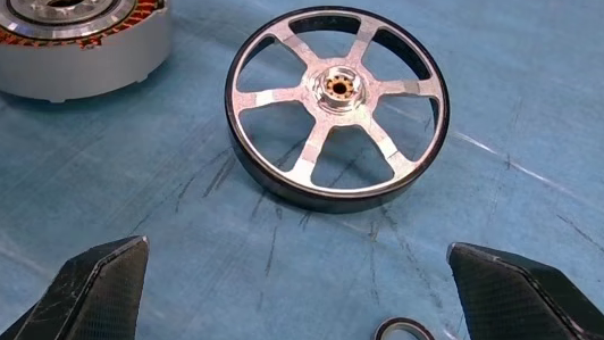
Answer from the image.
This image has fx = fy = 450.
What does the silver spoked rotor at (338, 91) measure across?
8.4 cm
